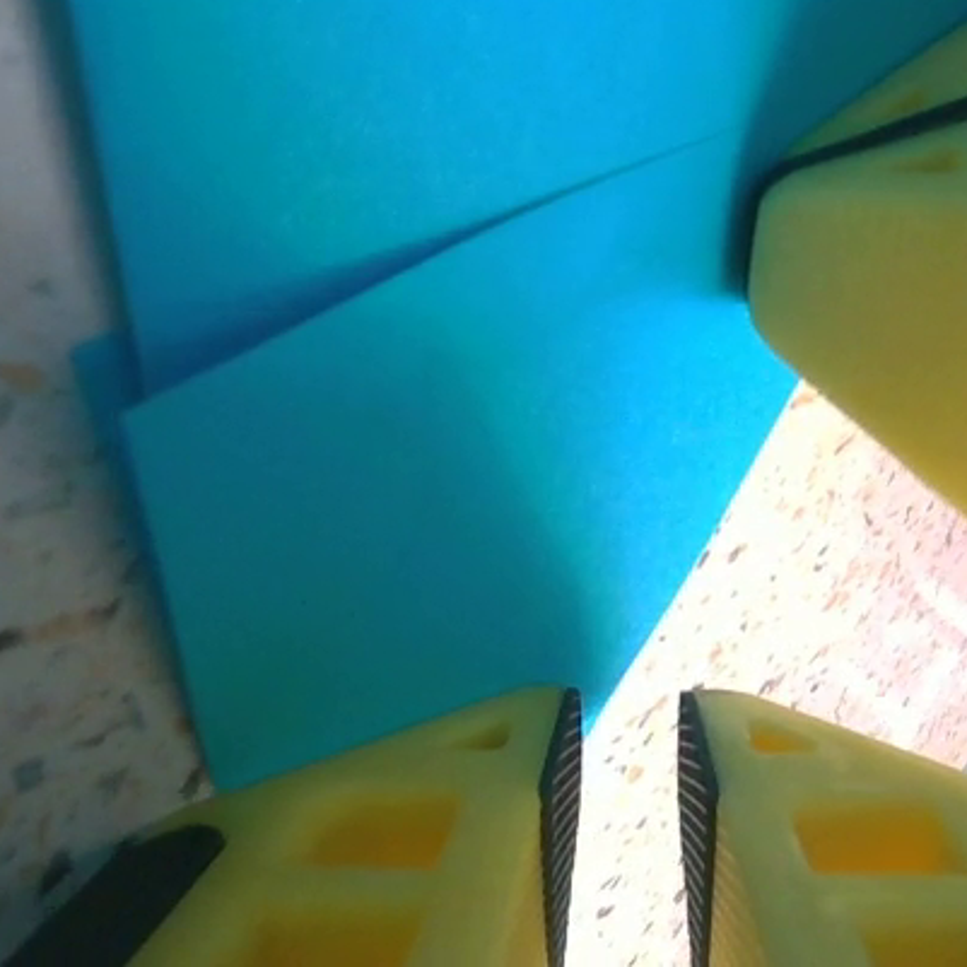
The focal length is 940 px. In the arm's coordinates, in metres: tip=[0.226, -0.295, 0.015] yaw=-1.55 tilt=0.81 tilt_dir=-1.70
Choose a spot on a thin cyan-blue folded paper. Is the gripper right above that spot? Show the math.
Thin cyan-blue folded paper: pixel (447, 124)
Going straight down, the gripper lands at: (582, 694)
Error right in the picture ≈ -0.009 m
Error up in the picture ≈ 0.062 m
Picture right, in the arm's axes = (cos(yaw), sin(yaw)) = (cos(-1.55), sin(-1.55)) = (0.021, -1.000)
Picture up, in the arm's axes = (-sin(yaw), cos(yaw)) = (1.000, 0.021)
Move = error right × picture right + error up × picture up = -0.009 × (0.021, -1.000) + 0.062 × (1.000, 0.021) = (0.062, 0.010) m
Target = tip + move = (0.226, -0.295) + (0.062, 0.010) = (0.288, -0.285) m
Distance to move = √(0.062² + 0.010²) = 0.063 m
Lined up (within 0.02 m)? 0.063 ≥ 0.02, so no
